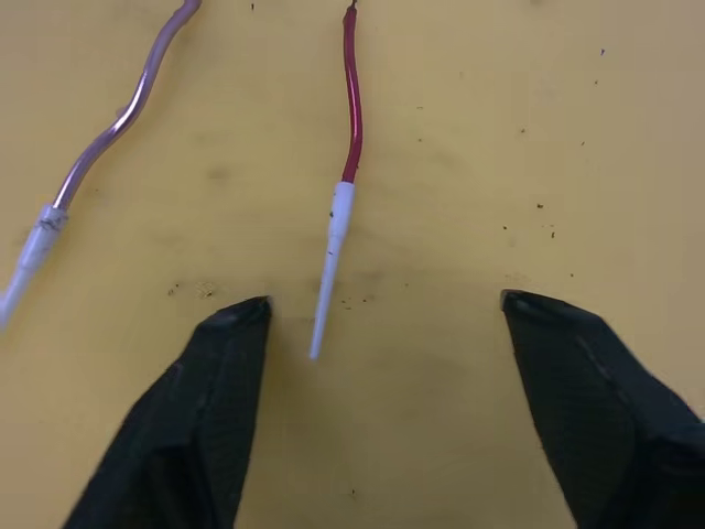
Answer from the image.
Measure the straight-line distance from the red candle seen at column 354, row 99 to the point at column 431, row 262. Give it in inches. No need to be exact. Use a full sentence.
From the red candle seen at column 354, row 99 to the point at column 431, row 262 it is 2 inches.
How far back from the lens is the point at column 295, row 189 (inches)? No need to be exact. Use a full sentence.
Relative to the camera, the point at column 295, row 189 sits at a depth of 4 inches.
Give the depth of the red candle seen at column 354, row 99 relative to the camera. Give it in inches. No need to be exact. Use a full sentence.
In camera coordinates, the red candle seen at column 354, row 99 has a depth of 5 inches.
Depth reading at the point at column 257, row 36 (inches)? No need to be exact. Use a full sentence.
Along the camera's viewing axis, the point at column 257, row 36 is 5 inches out.
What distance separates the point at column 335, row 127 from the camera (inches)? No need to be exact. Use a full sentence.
The depth of the point at column 335, row 127 is 5 inches.
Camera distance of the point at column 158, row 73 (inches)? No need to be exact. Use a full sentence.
From where the picture was taken, the point at column 158, row 73 is about 4 inches away.
